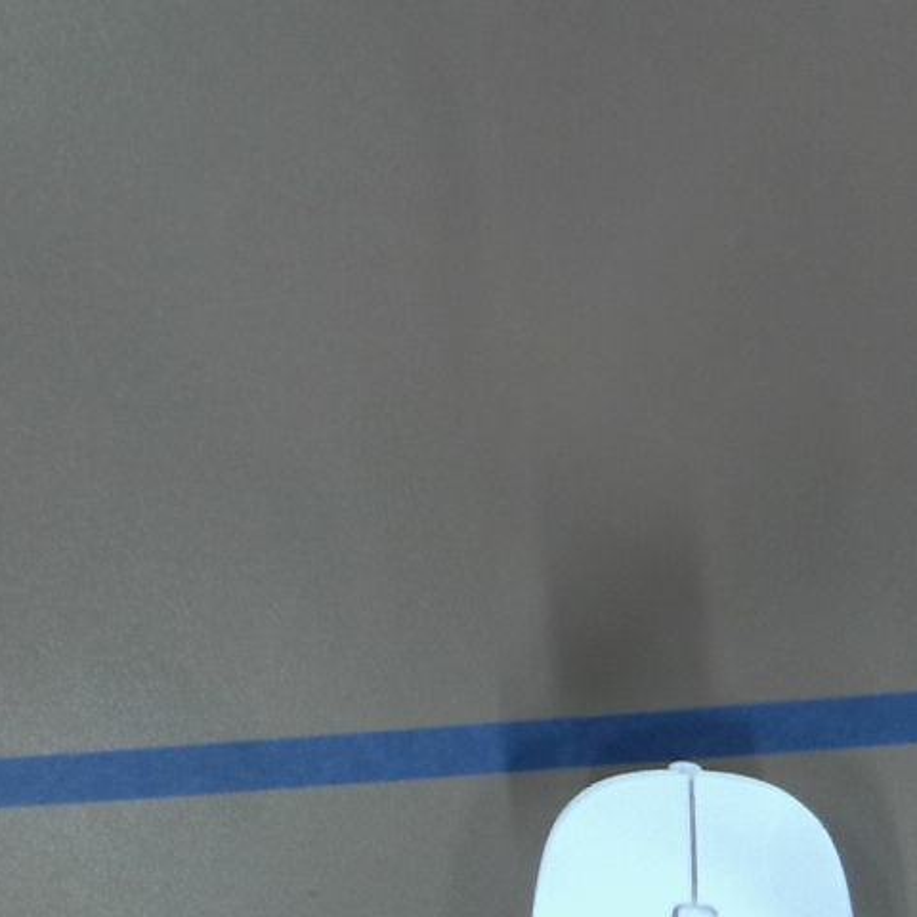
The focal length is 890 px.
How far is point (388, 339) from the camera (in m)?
0.18
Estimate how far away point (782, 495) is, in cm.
17.7
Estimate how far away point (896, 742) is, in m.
0.18
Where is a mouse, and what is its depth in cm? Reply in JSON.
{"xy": [682, 839], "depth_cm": 14.7}
